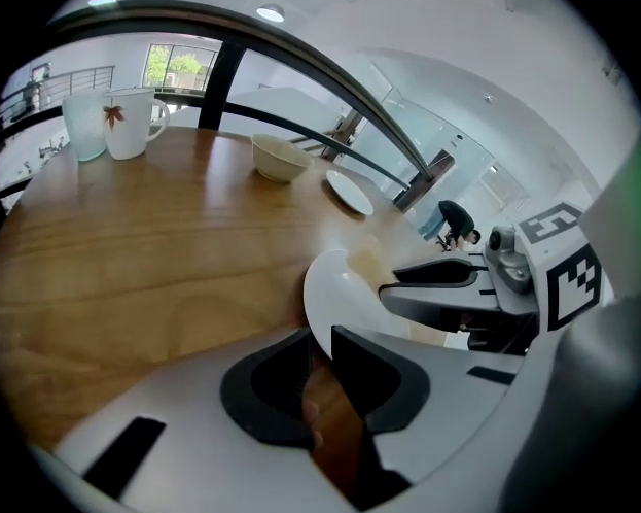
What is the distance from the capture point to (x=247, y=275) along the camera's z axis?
0.423ft

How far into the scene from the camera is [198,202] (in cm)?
14.1

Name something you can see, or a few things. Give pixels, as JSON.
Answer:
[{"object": "pale green tumbler", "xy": [83, 121]}, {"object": "white mug", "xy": [130, 121]}]

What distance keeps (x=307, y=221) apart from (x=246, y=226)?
0.289ft

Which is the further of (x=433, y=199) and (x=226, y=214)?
(x=433, y=199)

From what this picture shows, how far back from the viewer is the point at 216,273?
4.52 inches

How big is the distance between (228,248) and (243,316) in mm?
65

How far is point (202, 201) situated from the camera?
0.145m

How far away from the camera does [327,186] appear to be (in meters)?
0.338

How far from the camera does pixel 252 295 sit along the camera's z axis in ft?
0.399

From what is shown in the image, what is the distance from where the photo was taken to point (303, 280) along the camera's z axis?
0.156m

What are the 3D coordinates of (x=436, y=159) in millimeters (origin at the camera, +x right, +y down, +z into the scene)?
(1072, -898, 1095)

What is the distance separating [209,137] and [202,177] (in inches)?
6.43

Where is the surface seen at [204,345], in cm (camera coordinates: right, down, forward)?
(-7.8, 6.0, 8.2)

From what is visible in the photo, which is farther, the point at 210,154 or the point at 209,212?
the point at 210,154

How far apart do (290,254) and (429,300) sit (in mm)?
138

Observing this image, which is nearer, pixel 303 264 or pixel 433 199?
pixel 303 264

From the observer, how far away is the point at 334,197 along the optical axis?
0.323m
